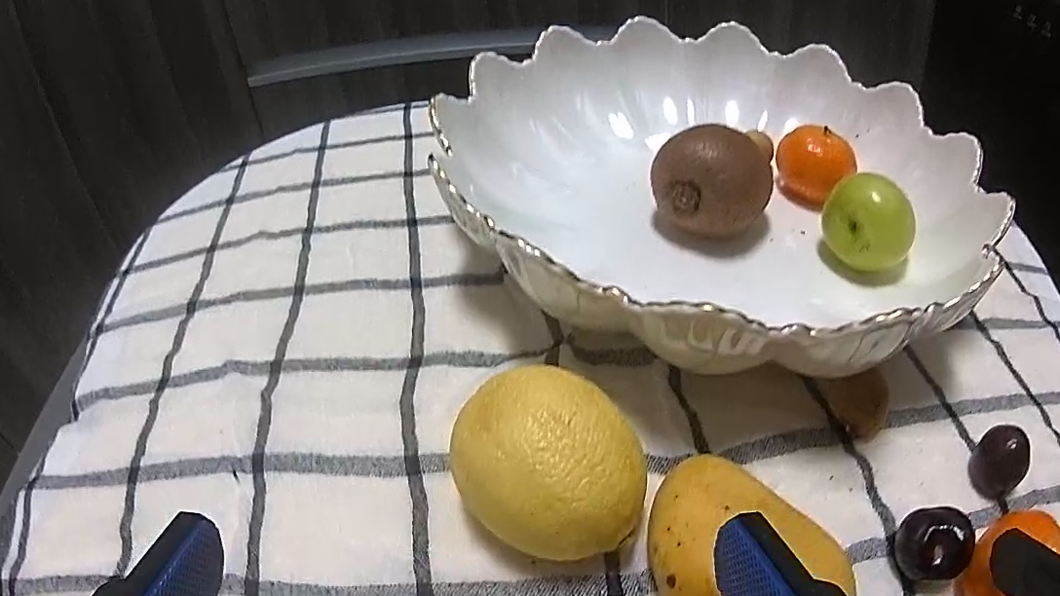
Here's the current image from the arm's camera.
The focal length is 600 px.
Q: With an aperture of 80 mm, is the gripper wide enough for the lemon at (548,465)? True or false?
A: True.
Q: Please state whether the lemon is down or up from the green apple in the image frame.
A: Down.
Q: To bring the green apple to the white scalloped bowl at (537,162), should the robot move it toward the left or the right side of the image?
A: Left.
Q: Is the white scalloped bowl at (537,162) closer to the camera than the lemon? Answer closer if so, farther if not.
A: Farther.
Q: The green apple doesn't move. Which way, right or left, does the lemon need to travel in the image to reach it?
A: Right.
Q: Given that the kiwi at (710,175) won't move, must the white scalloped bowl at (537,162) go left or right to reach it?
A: Right.
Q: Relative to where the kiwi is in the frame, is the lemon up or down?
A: Down.
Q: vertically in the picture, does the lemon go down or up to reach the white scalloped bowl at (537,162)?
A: Up.
